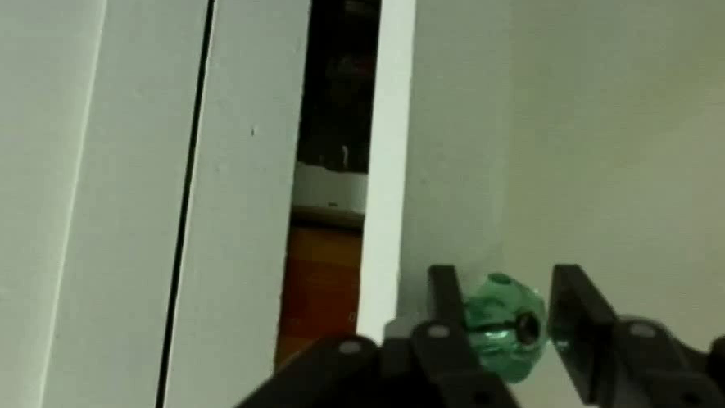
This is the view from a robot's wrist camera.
- shallower of the green knob at (509,333) and pixel (417,203): the green knob at (509,333)
- nearer the camera, pixel (329,371) or pixel (33,369): pixel (329,371)
- pixel (231,324) distance from viewpoint: 0.260 m
- lens-to-pixel (97,162) distance: 0.258 m
- estimated depth of pixel (64,405): 0.233 m
